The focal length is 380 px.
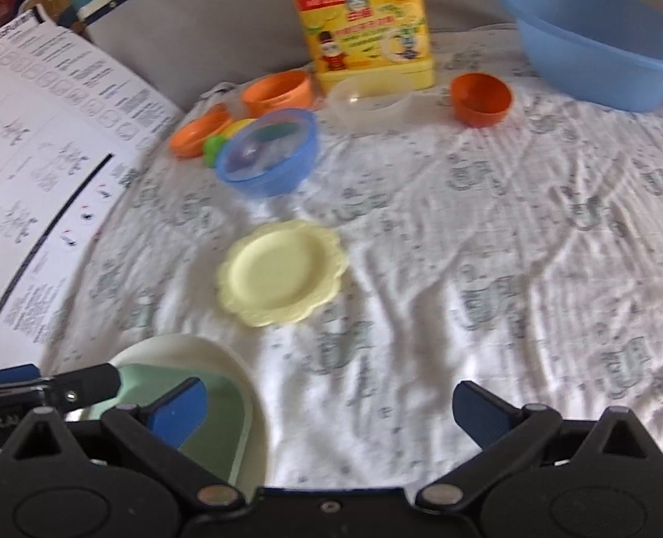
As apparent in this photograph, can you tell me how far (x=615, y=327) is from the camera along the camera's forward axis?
0.635 feet

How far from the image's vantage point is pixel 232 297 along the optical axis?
0.272 m

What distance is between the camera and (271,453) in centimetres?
18.4

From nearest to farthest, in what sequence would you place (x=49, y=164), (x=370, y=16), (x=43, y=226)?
(x=370, y=16), (x=43, y=226), (x=49, y=164)

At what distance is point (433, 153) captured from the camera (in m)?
0.342

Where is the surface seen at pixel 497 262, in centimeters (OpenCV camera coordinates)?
(11.5, -0.5, 25.0)

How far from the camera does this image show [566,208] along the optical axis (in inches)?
10.34

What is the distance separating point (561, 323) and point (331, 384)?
0.151 meters

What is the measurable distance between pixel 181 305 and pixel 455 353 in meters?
0.218

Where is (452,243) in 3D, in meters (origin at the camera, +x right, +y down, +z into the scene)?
(0.088, -0.019, 0.271)

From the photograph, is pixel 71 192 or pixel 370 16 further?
pixel 71 192

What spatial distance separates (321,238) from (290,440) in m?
0.150

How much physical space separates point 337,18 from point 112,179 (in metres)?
0.396

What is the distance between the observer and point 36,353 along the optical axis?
35.0 centimetres

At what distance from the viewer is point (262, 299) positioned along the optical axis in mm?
272

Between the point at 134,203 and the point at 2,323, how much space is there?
0.236m

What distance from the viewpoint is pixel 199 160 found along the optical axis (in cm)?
45.4

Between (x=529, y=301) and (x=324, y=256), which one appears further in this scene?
(x=324, y=256)

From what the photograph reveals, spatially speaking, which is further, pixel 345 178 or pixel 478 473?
pixel 345 178

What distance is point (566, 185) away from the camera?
0.911 ft

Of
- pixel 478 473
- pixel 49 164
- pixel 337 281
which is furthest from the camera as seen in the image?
pixel 49 164

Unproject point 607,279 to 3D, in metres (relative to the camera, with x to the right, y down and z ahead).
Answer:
(0.191, 0.004, 0.215)

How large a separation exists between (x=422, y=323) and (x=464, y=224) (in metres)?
0.094
